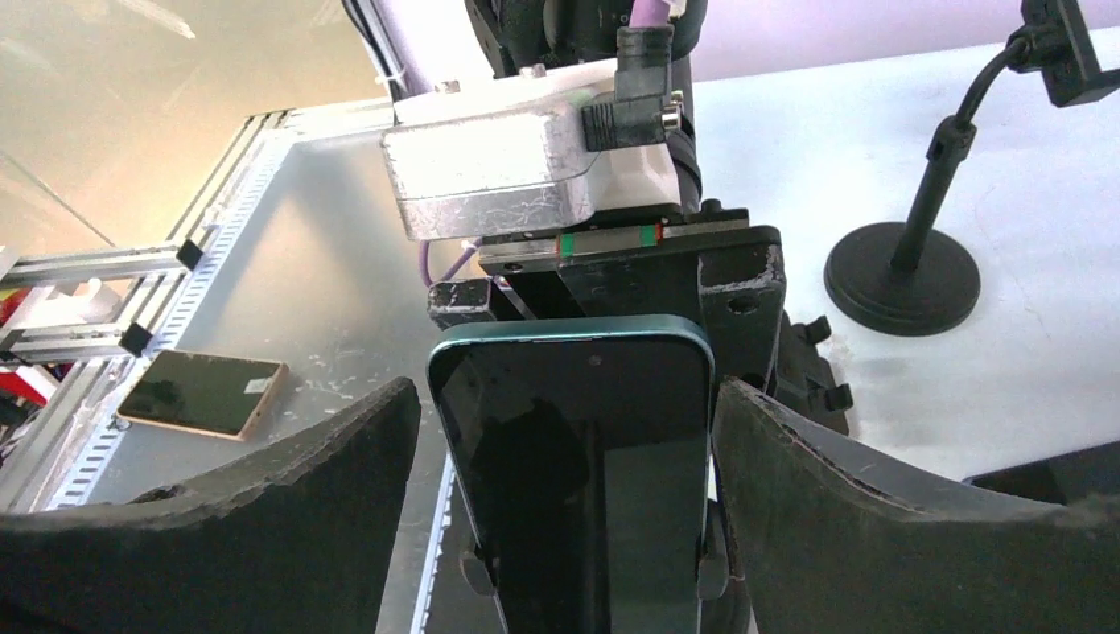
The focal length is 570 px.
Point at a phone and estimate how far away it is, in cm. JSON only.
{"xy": [573, 396], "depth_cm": 14.4}
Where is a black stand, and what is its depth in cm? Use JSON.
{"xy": [900, 270], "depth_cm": 45.3}
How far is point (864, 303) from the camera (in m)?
0.448
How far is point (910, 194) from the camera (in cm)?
51.9
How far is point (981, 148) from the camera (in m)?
0.537
